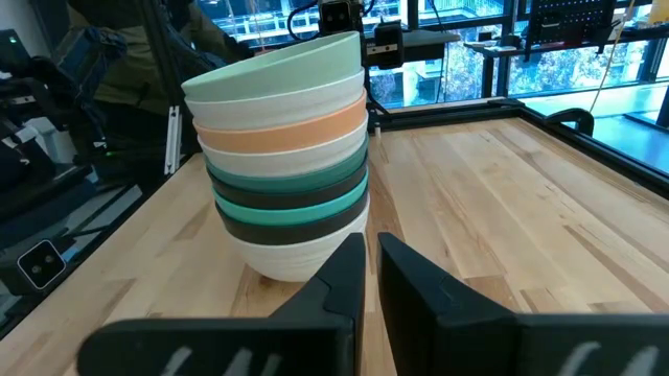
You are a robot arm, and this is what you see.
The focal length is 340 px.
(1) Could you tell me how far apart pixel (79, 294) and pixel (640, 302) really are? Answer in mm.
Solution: 549
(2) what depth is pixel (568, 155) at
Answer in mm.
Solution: 541
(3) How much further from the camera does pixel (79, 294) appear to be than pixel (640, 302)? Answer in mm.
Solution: 89
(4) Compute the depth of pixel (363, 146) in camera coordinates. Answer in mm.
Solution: 292
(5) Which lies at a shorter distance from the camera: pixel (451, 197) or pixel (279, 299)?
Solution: pixel (279, 299)
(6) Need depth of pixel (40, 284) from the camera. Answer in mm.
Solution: 364
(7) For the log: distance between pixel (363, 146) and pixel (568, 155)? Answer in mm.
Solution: 427
